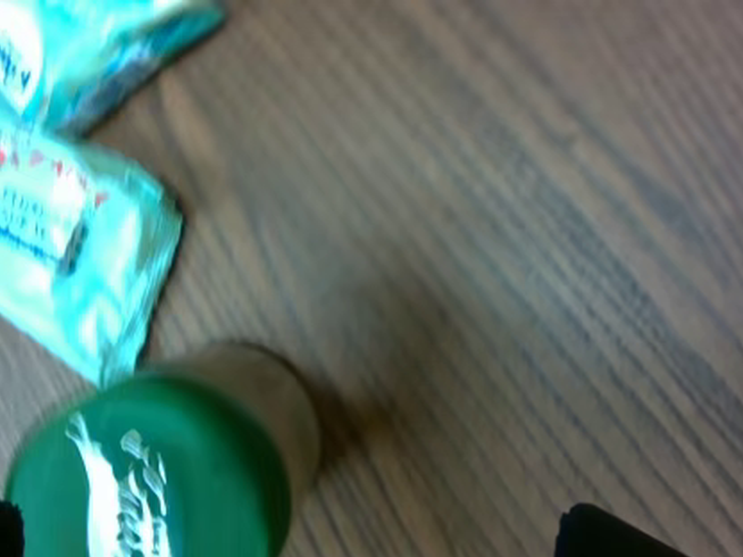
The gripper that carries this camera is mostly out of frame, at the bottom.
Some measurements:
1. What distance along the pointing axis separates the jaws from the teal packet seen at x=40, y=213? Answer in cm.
11.6 cm
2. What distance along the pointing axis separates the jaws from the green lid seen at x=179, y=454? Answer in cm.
2.8 cm
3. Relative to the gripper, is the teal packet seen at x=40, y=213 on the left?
Yes
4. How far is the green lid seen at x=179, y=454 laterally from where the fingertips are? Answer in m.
Left: 0.024 m
